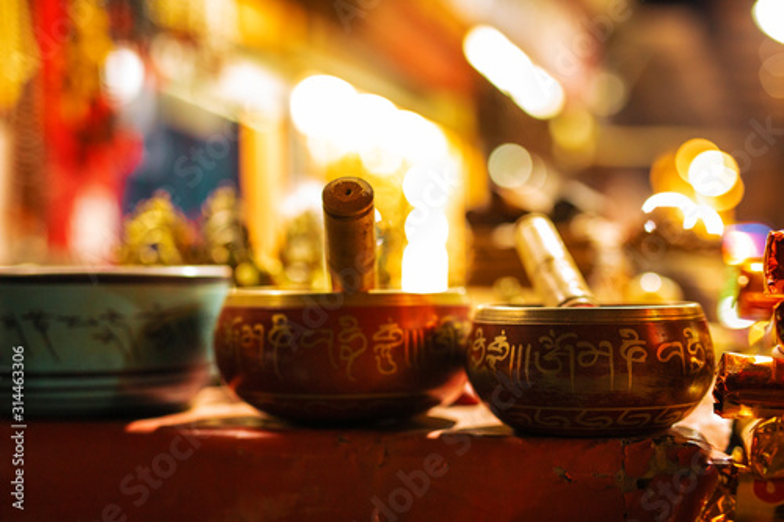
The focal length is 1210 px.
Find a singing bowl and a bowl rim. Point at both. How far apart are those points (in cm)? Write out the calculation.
Singing bowl: pixel (344, 351), depth ~ 57.5 cm
Bowl rim: pixel (337, 297), depth ~ 57.9 cm
Difference in the image plane ~ 2.6 cm
Depth difference = 57.9 - 57.5 = 0.4 cm
Total distance = sqrt(difference in the image plane**2 + depth difference**2) = sqrt(2.6**2 + 0.4**2) = 2.6 cm
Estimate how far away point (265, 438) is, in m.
0.577
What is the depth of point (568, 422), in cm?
54.2
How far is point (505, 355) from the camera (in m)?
0.548
